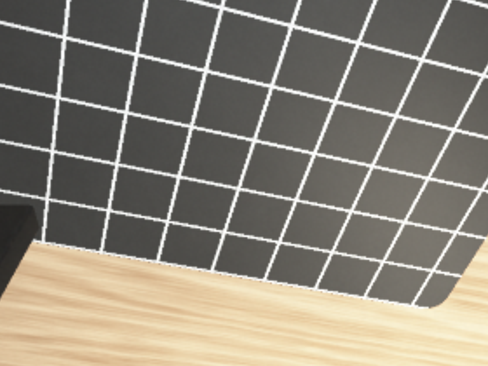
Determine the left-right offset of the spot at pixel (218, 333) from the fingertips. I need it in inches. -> Looks like 1.6 in left.
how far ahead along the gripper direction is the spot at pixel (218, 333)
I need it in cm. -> 18.3 cm in the pointing direction.
